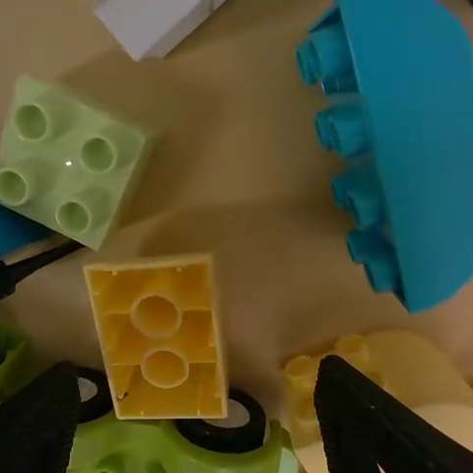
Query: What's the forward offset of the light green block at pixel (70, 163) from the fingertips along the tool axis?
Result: 18 mm
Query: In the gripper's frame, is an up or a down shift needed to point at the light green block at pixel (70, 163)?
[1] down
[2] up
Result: [2] up
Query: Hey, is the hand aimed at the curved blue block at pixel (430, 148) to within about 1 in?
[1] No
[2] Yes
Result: [1] No
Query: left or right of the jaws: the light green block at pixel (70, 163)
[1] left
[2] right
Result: [1] left
